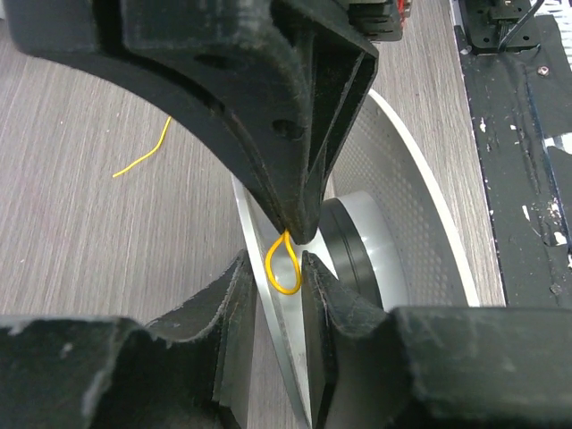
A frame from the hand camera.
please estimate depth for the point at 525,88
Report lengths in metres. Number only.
0.353
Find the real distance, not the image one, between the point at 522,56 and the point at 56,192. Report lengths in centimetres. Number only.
50.4
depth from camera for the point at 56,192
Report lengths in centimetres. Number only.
35.4
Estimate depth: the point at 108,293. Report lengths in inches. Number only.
12.4
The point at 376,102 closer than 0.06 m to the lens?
nope
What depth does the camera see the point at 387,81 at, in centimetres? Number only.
37.0
